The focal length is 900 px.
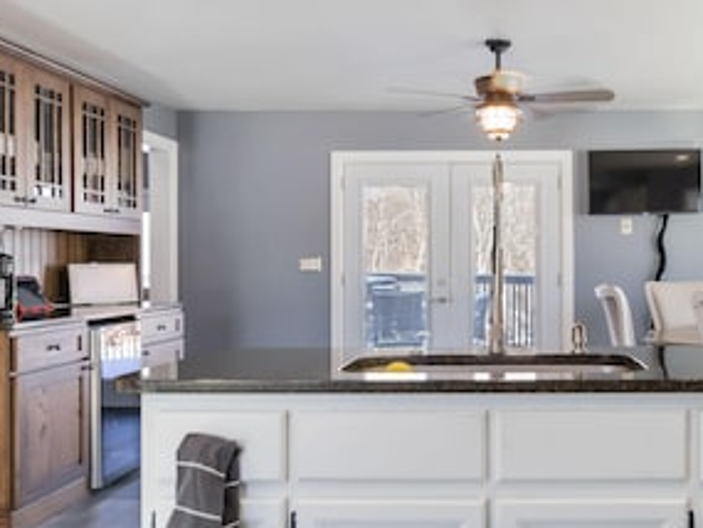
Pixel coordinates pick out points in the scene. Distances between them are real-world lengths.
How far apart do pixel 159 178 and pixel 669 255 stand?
402cm

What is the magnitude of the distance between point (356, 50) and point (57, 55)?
175cm

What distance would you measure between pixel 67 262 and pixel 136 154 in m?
0.82

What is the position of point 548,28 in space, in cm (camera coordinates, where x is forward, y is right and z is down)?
(463, 103, -122)

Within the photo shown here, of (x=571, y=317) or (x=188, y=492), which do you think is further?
(x=571, y=317)

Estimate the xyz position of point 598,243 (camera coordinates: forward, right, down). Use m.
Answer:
(6.95, 1.96, -0.17)

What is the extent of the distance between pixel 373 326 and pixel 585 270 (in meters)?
1.75

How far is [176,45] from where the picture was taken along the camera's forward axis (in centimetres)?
527

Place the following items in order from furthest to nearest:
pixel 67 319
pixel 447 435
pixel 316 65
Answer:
pixel 316 65 > pixel 67 319 > pixel 447 435

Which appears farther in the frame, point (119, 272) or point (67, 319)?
point (119, 272)

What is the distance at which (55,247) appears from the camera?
593 cm

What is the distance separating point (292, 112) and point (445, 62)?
209 centimetres

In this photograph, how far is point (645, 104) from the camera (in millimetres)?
6649

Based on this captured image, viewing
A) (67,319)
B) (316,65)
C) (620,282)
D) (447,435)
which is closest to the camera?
(447,435)

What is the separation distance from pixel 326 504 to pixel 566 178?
548cm

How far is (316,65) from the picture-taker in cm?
567

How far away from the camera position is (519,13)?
14.4ft

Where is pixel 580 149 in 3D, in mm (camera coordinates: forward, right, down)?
(6957, 1812, -907)

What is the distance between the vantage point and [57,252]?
5968 mm

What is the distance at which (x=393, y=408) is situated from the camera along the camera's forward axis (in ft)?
6.12

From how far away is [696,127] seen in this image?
6.84m

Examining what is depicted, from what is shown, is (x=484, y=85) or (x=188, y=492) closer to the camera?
(x=188, y=492)

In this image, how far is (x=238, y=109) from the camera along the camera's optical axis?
7.29m
